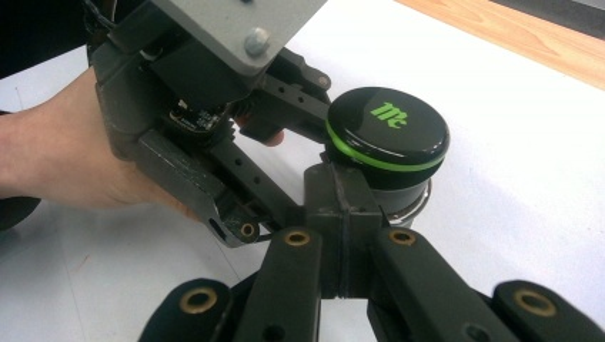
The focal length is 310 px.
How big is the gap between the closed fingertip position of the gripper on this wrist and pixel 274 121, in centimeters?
5.4

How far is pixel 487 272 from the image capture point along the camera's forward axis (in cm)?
17.4

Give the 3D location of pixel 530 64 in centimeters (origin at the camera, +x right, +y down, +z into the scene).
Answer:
(19.3, -9.0, 26.0)

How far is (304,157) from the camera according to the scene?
0.776 feet

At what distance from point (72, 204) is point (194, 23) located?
133 mm

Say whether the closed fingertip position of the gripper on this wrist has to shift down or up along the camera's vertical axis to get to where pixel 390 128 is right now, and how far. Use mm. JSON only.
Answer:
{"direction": "up", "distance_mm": 20}

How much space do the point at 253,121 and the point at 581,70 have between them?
1.010 ft

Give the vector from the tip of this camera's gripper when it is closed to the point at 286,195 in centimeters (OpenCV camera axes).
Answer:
(-1.5, 0.3, 1.1)

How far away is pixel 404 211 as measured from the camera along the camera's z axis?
111mm

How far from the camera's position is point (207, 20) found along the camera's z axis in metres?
0.064

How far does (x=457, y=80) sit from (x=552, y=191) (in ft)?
0.376

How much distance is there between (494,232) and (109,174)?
211 millimetres

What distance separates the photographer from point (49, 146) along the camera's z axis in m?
0.136

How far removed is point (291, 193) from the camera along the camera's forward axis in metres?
0.219

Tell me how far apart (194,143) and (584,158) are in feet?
0.807

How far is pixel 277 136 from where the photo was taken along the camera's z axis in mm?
174

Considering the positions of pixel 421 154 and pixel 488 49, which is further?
pixel 488 49

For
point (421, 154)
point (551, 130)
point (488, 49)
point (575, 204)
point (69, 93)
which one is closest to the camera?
point (421, 154)

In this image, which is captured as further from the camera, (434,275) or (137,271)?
(137,271)

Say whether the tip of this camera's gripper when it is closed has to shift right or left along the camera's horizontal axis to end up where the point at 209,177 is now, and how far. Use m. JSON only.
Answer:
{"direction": "left", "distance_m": 0.041}

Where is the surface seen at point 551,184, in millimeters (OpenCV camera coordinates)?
(161, 9, 199)

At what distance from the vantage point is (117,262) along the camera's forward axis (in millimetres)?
205

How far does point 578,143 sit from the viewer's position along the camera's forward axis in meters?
0.213

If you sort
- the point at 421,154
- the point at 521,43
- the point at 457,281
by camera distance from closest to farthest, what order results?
1. the point at 457,281
2. the point at 421,154
3. the point at 521,43

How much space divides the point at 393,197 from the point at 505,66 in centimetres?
24.1

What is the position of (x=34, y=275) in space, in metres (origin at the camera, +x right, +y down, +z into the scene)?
(-0.179, 0.070, 0.206)
